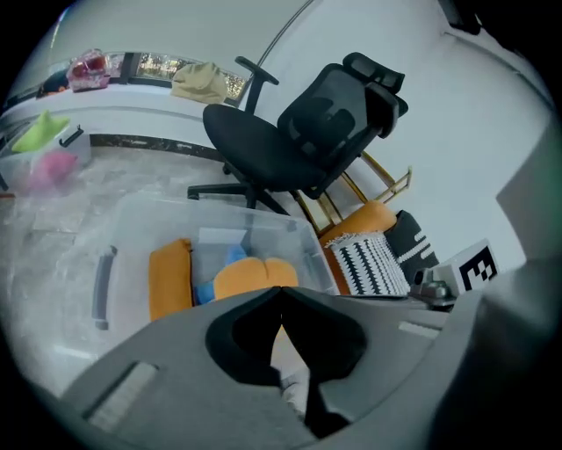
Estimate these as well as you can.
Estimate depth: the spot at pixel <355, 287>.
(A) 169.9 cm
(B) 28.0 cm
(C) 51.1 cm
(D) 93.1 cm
(C) 51.1 cm

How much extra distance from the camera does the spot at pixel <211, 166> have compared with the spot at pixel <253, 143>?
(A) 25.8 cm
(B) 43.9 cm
(B) 43.9 cm

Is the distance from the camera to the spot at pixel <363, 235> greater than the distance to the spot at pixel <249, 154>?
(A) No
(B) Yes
(B) Yes

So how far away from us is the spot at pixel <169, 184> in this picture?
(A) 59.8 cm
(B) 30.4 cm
(A) 59.8 cm

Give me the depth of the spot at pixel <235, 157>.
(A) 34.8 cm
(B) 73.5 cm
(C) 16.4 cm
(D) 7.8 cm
(A) 34.8 cm

